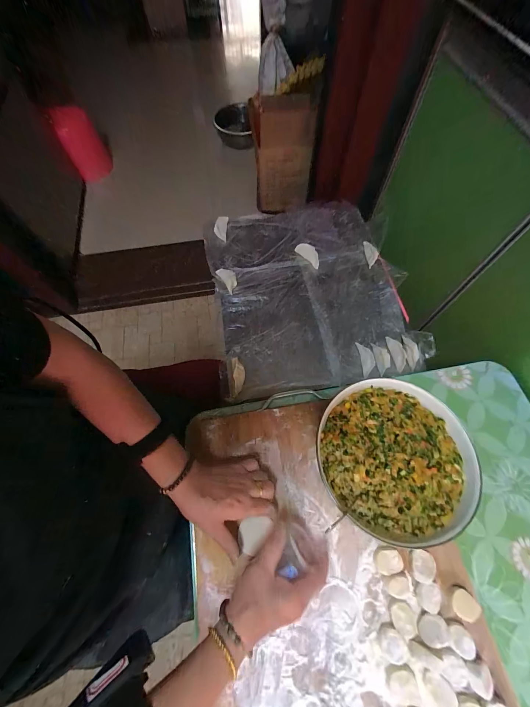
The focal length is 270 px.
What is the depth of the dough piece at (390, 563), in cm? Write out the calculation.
Endpoints: (374, 561), (403, 562)
Real size: about 3.9 cm
Size in the image = sqrt((403 - 374)^2 + (562 - 561)^2) = 29 px
Distance from the camera = focal length * real size / size in the image = 270 * 3.9 / 29 = 36.3 cm
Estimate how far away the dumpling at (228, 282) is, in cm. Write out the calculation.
Endpoints: (216, 270), (233, 292)
Real size: about 6.4 cm
Size in the image = sqrt((233 - 216)^2 + (292 - 270)^2) = 28 px
Distance from the camera = focal length * real size / size in the image = 270 * 6.4 / 28 = 61.7 cm
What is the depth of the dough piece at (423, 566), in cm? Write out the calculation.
Endpoints: (423, 550), (424, 583)
Real size: about 4.5 cm
Size in the image = sqrt((424 - 423)^2 + (583 - 550)^2) = 33 px
Distance from the camera = focal length * real size / size in the image = 270 * 4.5 / 33 = 36.8 cm
